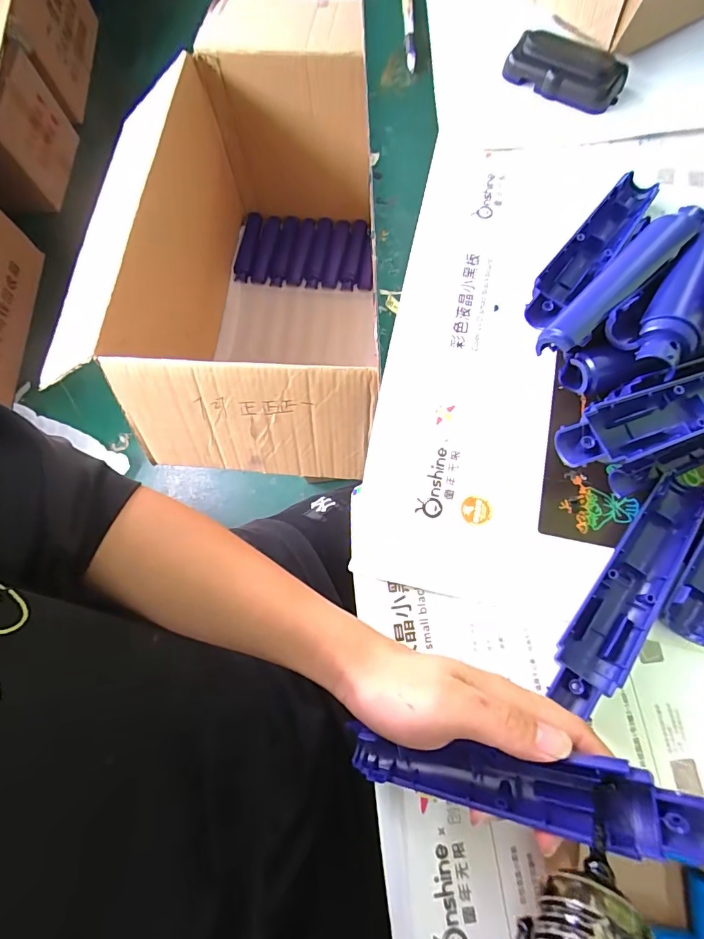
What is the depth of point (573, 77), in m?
0.404
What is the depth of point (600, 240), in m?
0.347
